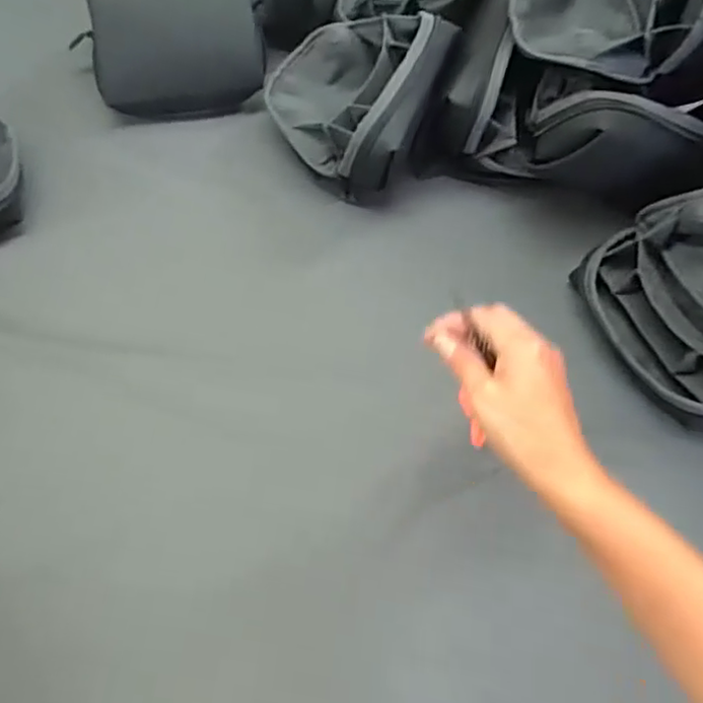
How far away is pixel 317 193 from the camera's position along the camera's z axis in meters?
0.624

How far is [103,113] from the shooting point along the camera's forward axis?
61.4 cm

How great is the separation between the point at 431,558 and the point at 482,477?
74mm

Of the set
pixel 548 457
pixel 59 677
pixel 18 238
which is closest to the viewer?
pixel 548 457

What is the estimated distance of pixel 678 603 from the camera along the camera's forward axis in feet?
1.055

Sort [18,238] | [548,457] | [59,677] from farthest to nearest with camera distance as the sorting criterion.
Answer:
1. [18,238]
2. [59,677]
3. [548,457]

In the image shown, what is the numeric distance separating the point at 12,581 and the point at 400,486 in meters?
0.304

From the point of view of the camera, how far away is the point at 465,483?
1.692 feet

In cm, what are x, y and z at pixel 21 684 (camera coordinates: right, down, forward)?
(-23.7, 23.6, 46.3)

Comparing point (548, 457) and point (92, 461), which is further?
point (92, 461)

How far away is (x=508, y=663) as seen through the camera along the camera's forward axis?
0.483 metres

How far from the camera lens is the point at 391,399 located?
549 millimetres

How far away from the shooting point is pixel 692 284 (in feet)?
1.880

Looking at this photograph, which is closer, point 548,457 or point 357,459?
point 548,457

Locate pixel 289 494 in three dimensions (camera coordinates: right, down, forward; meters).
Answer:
(-0.052, 0.115, 0.533)

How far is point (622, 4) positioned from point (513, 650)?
0.522m

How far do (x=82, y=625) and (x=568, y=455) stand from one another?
37.2 centimetres

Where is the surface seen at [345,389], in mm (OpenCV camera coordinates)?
(-7, 31, 555)

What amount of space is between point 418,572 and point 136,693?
0.225m

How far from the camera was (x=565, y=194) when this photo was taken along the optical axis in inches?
25.19

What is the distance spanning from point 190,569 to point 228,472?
7.9 cm

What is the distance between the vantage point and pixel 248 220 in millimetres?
616

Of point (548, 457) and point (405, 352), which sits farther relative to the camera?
point (405, 352)
